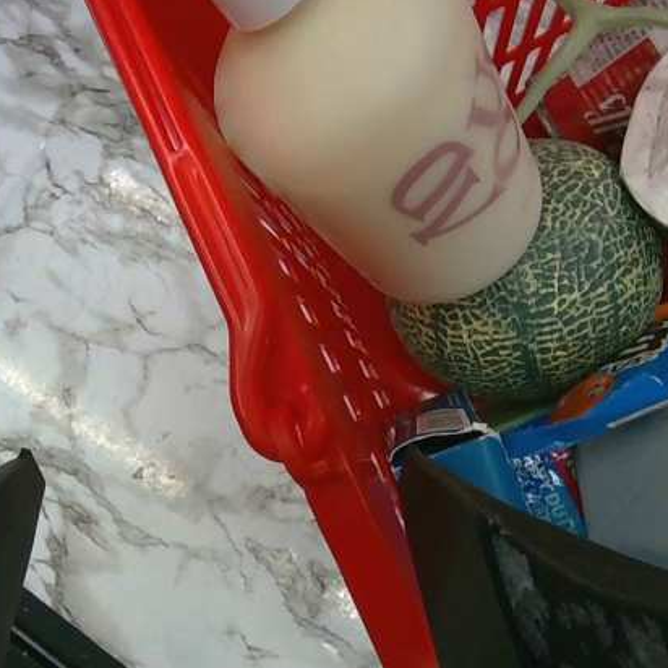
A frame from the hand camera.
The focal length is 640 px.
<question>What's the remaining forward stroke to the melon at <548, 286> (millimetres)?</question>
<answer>About 107 millimetres</answer>
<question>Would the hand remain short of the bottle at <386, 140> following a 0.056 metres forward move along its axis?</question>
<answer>Yep</answer>
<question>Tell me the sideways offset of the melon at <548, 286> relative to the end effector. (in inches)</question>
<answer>Right: 4.9 inches</answer>
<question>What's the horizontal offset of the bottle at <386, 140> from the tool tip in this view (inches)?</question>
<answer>Right: 1.8 inches</answer>
